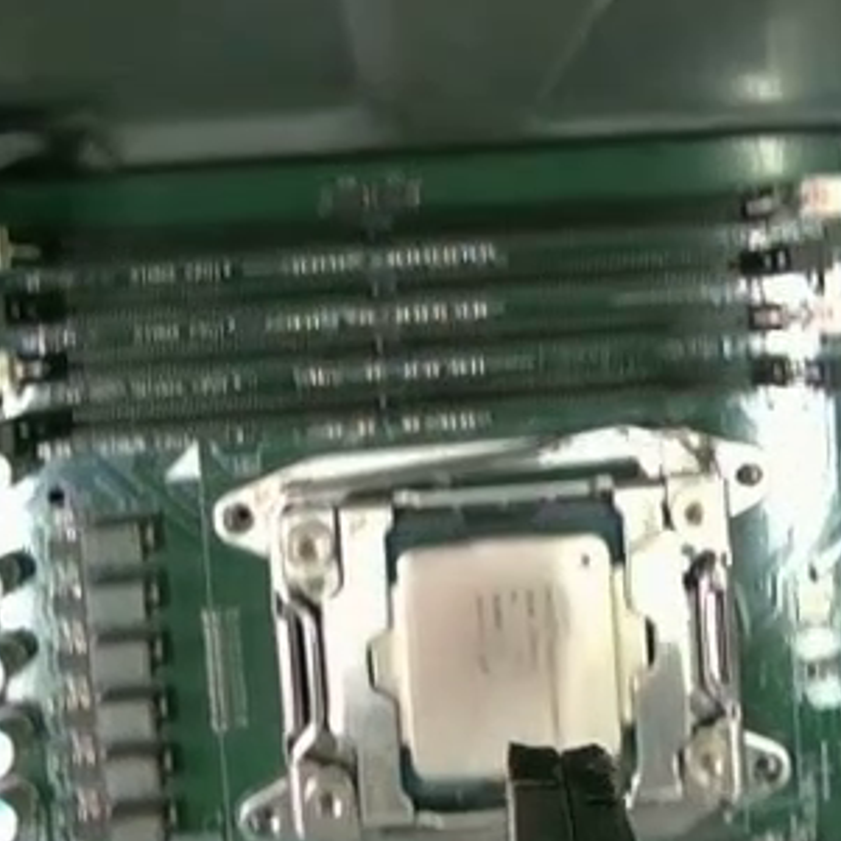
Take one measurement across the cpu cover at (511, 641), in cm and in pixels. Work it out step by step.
Real size ≈ 8.3 cm
Edge pixels: (279, 664), (735, 619)
Size in the image = √((735 − 279)² + (664 − 619)²) = 458 px
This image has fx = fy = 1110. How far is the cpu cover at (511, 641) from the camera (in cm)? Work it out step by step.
Depth = focal length × real size ÷ size in the image = 1110 × 8.3 ÷ 458 = 20.1 cm
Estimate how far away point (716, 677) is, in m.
0.20
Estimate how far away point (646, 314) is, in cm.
20.3
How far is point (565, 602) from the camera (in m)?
0.20
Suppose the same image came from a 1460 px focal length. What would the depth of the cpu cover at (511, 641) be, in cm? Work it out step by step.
Depth = focal length × real size ÷ size in the image = 1460 × 8.3 ÷ 458 = 26.5 cm
